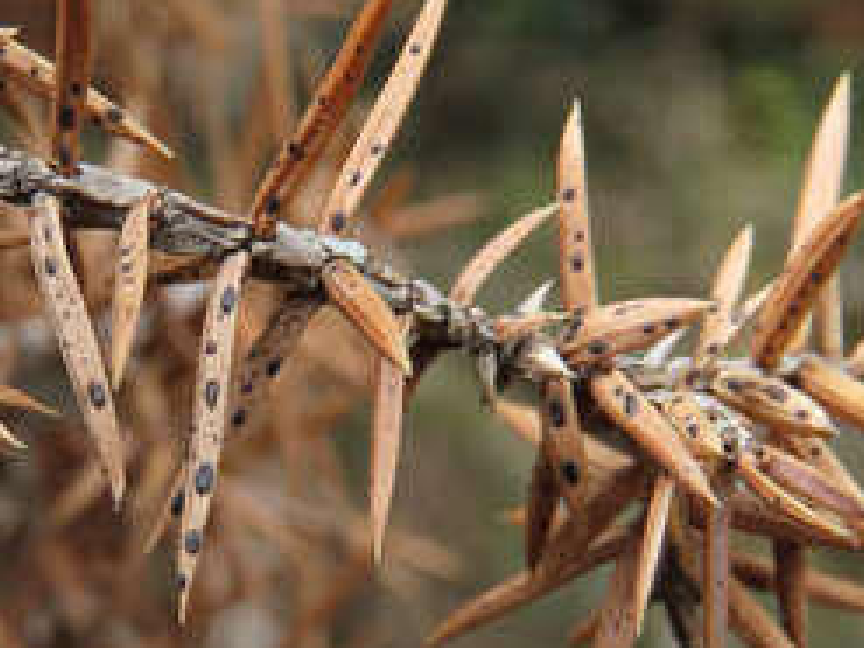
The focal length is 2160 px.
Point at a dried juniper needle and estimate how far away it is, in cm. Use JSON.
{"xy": [208, 418], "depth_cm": 7.2}
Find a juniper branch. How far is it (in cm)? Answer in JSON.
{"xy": [19, 176], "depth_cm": 7.3}
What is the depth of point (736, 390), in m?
0.078
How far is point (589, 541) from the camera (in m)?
0.079
